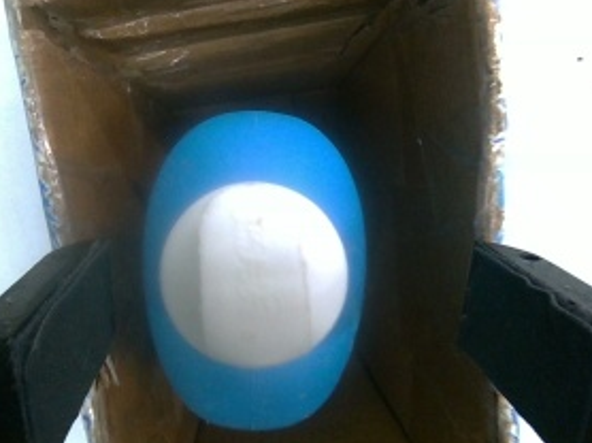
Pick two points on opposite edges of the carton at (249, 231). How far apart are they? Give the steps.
Real size ≈ 9.9 cm
Endpoints: (52, 231), (497, 231)
Size in the image = 497 − 52 = 445 px
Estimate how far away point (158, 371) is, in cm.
15.7
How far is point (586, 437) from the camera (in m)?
0.064
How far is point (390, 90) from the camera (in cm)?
15.8
